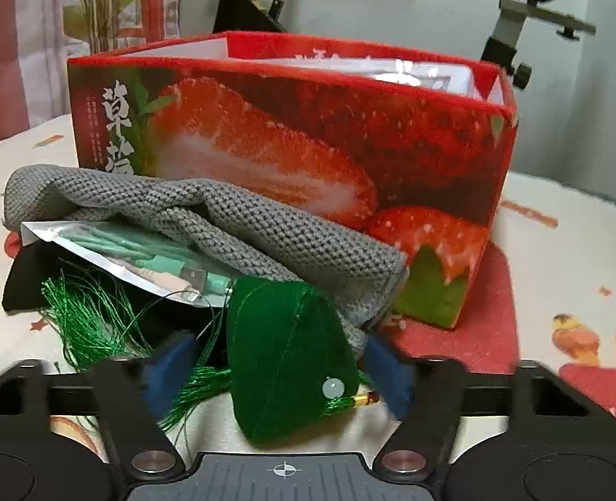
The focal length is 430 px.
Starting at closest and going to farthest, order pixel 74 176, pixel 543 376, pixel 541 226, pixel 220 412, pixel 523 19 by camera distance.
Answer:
pixel 543 376
pixel 220 412
pixel 74 176
pixel 541 226
pixel 523 19

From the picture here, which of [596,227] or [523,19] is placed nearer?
[596,227]

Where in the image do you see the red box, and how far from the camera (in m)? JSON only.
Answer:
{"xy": [402, 70], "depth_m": 0.352}

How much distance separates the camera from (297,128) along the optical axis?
211 millimetres

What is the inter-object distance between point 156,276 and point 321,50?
304 millimetres

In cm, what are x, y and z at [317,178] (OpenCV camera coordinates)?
(0.5, -3.8, 22.0)

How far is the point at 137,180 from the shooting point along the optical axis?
0.820 ft

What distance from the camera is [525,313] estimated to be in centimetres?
24.7

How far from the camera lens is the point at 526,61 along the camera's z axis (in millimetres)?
915

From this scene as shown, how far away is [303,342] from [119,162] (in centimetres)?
21.6

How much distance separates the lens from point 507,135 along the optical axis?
6.69 inches

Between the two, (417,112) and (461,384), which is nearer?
(461,384)

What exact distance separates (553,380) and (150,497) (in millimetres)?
86

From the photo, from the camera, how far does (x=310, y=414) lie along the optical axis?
5.99 inches

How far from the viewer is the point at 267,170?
0.757 ft

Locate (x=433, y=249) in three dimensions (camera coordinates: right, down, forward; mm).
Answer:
(65, 0, 213)

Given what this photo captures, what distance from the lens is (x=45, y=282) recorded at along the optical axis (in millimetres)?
219

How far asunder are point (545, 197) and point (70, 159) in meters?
0.531
